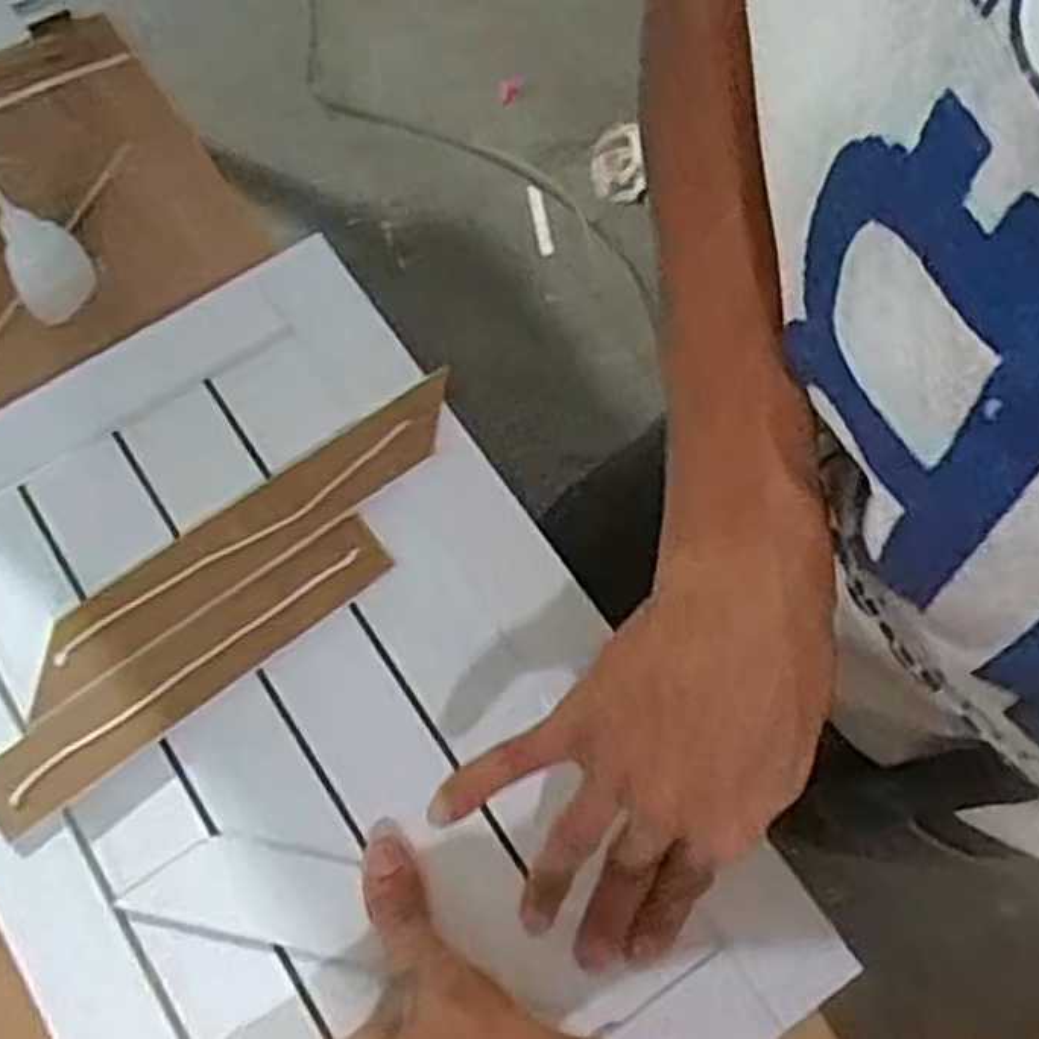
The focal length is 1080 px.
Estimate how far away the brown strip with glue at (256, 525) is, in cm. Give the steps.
Endpoints: (40, 675), (444, 400)
True span ≈ 21.7 cm
Span in pixels = √((444 - 40)² + (675 - 400)²) = 489 px
Depth = focal length × true span / span in pixels = 1080 × 21.7 / 489 = 47.9 cm
